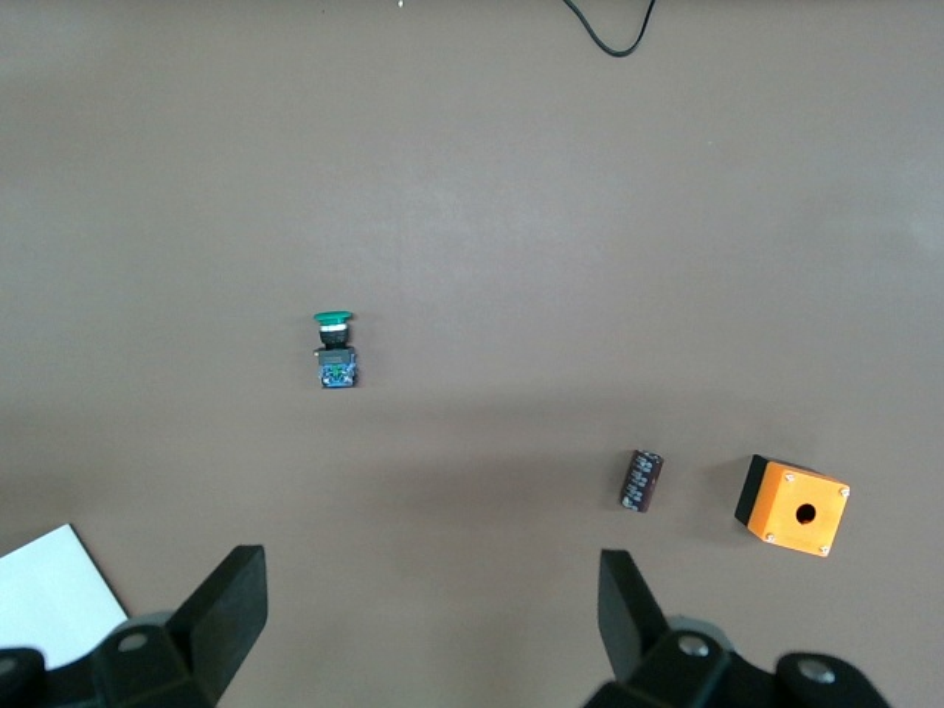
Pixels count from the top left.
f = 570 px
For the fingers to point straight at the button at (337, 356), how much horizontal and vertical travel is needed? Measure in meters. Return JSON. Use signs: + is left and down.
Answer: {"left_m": 0.128, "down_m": -0.010}
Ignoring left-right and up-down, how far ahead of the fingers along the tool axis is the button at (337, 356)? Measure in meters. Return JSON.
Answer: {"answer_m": 0.430}
